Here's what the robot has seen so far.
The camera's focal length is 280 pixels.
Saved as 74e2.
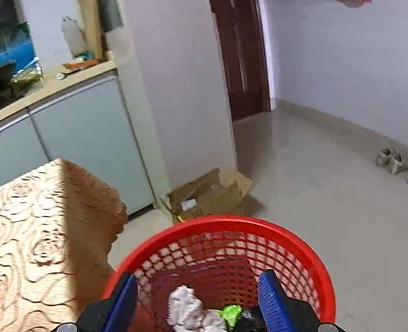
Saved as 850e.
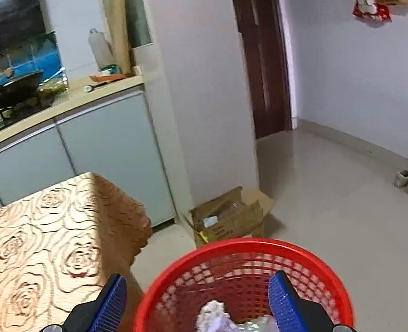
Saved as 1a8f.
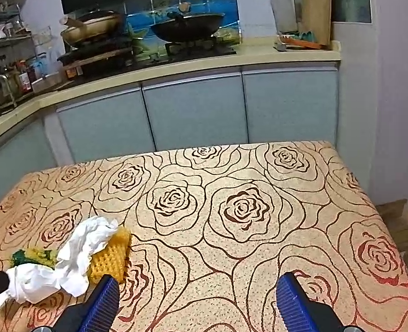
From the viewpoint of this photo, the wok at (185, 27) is 1.009 metres away.
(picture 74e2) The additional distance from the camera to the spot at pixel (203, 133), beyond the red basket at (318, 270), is 0.849 metres.
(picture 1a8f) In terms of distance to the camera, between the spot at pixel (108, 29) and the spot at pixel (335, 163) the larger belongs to the spot at pixel (108, 29).
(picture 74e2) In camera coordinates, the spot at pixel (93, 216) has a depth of 0.584 metres.
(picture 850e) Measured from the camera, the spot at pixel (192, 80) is 0.916 metres away.
